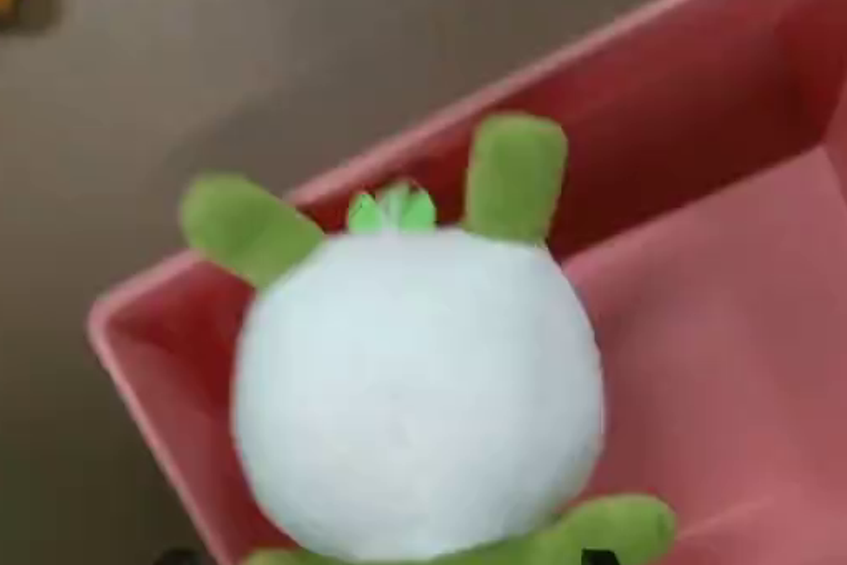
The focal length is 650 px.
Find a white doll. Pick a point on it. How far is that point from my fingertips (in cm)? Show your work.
Where the fingertips would meet: at (395, 555), depth ~ 15.6 cm
White doll: at (419, 402), depth ~ 19.5 cm
Forward = object depth - fingertip depth = 19.5 - 15.6 = 3.9 cm
Right of the fingertips ~ 0.5 cm
Down from the fingertips ~ -3.3 cm
Distance = sqrt(forward**2 + right**2 + down**2) = sqrt(3.9**2 + 0.5**2 + (-3.3)**2) = 5.1 cm
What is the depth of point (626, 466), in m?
0.33
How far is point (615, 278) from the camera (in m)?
0.32
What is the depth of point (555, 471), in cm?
20.7
